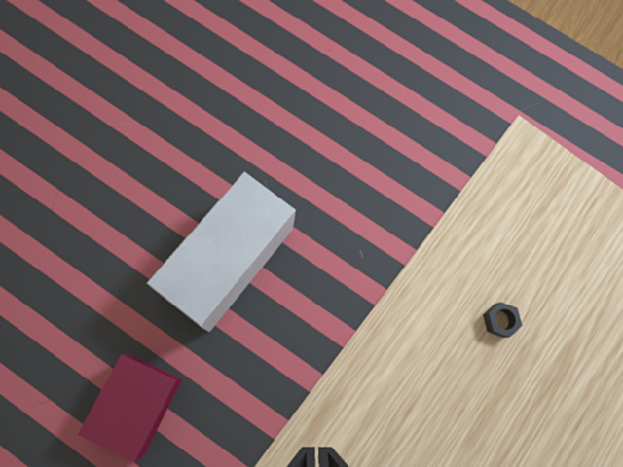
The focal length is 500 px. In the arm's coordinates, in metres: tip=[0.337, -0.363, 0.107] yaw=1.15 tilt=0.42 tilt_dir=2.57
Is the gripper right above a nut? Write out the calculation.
Nut: at (510, 315)
Going straight down, the gripper lands at: (296, 415)
Offset right in the picture ~ 0.113 m
Offset up in the picture ~ 0.049 m
Picture right, in the arm's axes = (cos(yaw), sin(yaw)) = (cos(1.15), sin(1.15)) = (0.408, 0.913)
Picture up, in the arm's axes = (-sin(yaw), cos(yaw)) = (-0.913, 0.408)
Move = offset right * picture right + offset up * picture up = 0.113 * (0.408, 0.913) + 0.049 * (-0.913, 0.408) = (0.001, 0.123) m
Goal = tip + move = (0.337, -0.363) + (0.001, 0.123) = (0.338, -0.240) m
Distance to move = sqrt(0.001**2 + 0.123**2) = 0.123 m
Lined up (within 0.02 m)? 0.123 >= 0.02, so no
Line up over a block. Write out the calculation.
Block: at (130, 408)
Going straight down, the gripper lands at: (296, 415)
Offset right in the picture ~ -0.076 m
Offset up in the picture ~ 0.005 m
Picture right, in the arm's axes = (cos(yaw), sin(yaw)) = (cos(1.15), sin(1.15)) = (0.408, 0.913)
Picture up, in the arm's axes = (-sin(yaw), cos(yaw)) = (-0.913, 0.408)
Move = offset right * picture right + offset up * picture up = -0.076 * (0.408, 0.913) + 0.005 * (-0.913, 0.408) = (-0.036, -0.067) m
Goal = tip + move = (0.337, -0.363) + (-0.036, -0.067) = (0.301, -0.430) m
Distance to move = sqrt((-0.036)**2 + (-0.067)**2) = 0.076 m
Lined up before the move (within 0.02 m)? 0.076 >= 0.02, so no
